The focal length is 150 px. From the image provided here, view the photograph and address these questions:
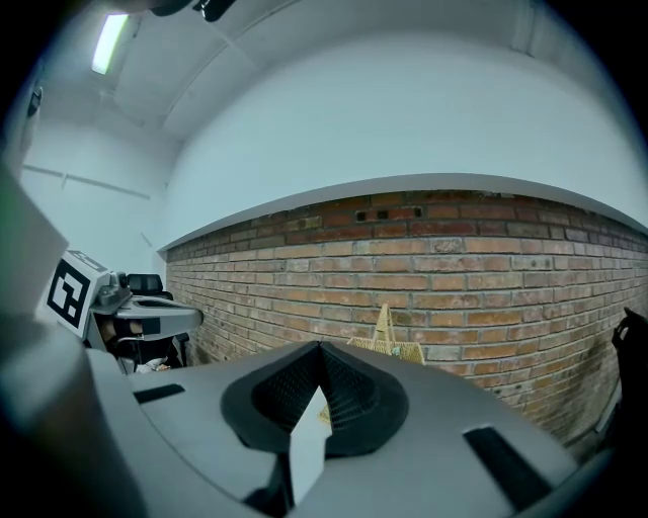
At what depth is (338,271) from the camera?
0.552 meters

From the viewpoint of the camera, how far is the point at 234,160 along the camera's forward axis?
66.6cm

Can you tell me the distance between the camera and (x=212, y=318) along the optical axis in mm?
876

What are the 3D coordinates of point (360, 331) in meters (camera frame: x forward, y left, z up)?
(0.502, -0.138, -0.221)

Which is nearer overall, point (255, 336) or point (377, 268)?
point (377, 268)

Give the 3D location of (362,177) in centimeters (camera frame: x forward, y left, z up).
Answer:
(38.9, -11.8, 25.5)

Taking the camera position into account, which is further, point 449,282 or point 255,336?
point 255,336

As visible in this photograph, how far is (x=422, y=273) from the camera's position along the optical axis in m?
0.437

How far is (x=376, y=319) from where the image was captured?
48.5 centimetres

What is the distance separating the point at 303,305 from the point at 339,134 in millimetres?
647

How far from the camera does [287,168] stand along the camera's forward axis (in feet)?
1.647

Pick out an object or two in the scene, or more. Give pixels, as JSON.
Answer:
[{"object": "basket", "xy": [390, 344]}]

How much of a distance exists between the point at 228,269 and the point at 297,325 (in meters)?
0.541

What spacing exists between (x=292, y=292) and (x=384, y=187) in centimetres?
51.5

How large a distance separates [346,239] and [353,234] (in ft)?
0.103

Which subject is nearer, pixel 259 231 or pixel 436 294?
pixel 436 294

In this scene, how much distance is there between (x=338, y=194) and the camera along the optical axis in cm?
48.4

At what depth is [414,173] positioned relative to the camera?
333mm
